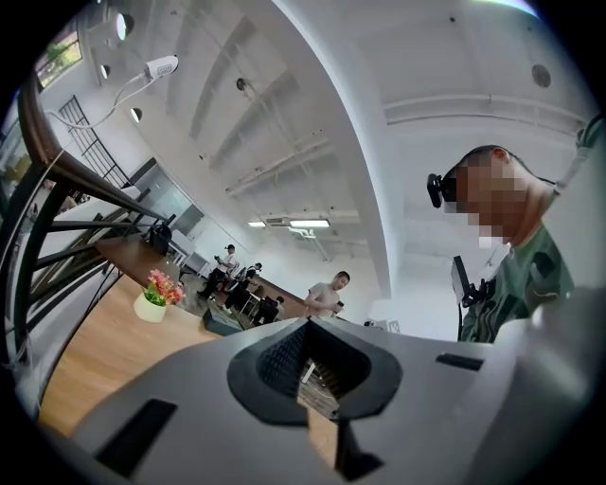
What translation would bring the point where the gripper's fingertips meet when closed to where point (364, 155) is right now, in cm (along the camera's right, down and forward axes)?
(40.9, -67.8, 76.3)

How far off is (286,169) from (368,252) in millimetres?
2830

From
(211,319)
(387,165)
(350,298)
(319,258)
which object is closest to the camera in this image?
(211,319)

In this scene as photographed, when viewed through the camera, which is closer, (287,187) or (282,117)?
(282,117)

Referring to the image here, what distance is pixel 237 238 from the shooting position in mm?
6011

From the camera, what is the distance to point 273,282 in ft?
16.017

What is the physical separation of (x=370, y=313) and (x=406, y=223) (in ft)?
6.090

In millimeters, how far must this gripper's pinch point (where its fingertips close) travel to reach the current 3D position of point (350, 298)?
3535

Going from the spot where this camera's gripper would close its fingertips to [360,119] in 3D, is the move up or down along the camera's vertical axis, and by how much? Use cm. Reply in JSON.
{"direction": "up", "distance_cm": 99.4}

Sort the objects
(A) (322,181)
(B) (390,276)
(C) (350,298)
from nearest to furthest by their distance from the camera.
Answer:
1. (B) (390,276)
2. (A) (322,181)
3. (C) (350,298)

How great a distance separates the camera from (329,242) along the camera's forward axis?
4.150 m

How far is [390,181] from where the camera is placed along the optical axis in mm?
1511

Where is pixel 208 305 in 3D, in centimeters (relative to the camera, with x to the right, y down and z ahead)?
(-230.8, 147.4, 292.4)

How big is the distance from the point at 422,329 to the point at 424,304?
0.483 meters

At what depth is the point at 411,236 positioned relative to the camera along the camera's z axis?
252.5 centimetres

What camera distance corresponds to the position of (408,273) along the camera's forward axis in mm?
2745

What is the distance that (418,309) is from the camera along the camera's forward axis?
2237 millimetres

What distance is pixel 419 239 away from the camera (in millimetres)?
2440

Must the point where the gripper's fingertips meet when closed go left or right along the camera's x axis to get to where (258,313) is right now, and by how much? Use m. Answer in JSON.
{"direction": "left", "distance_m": 1.071}

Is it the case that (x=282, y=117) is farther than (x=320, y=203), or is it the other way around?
(x=320, y=203)

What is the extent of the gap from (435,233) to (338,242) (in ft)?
7.662

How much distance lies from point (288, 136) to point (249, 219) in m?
4.526

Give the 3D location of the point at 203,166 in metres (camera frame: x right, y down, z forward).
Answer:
(-4.119, -3.176, 4.676)

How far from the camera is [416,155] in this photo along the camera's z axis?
1.546 m

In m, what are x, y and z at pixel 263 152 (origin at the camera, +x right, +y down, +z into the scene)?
(-0.996, -2.225, 3.070)

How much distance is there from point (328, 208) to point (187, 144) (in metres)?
6.066

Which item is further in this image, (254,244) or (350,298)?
(254,244)
